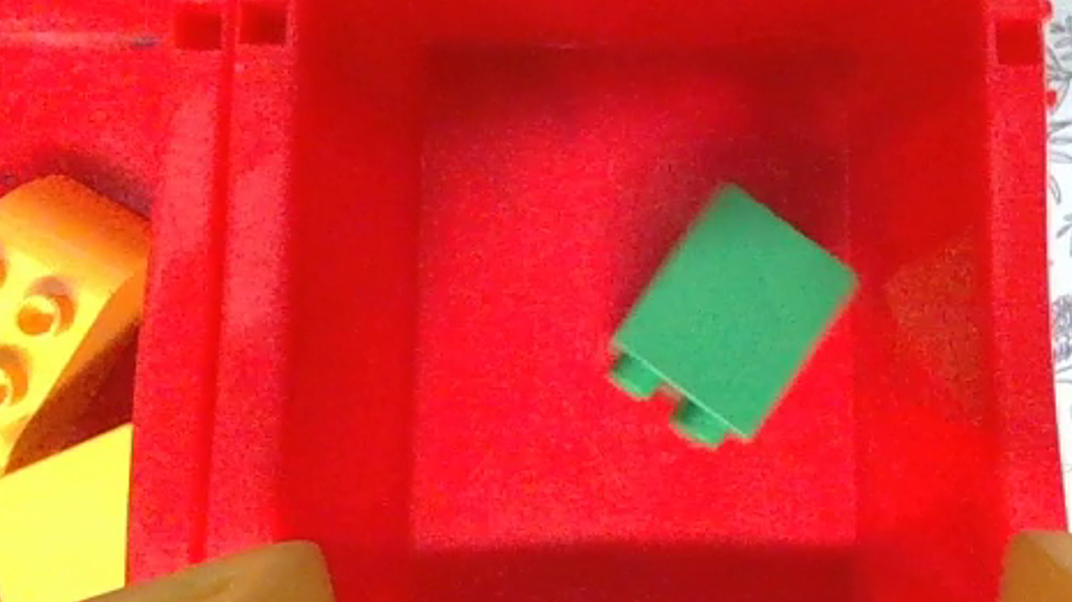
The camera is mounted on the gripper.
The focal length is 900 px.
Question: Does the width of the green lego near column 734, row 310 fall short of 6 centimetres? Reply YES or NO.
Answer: YES

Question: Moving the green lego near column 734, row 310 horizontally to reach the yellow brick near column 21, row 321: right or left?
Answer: Left

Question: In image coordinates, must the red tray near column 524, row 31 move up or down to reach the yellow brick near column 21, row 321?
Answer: Down

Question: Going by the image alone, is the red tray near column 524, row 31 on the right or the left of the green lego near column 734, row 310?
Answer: Left

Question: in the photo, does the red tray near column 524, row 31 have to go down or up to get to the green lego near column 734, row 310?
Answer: Down

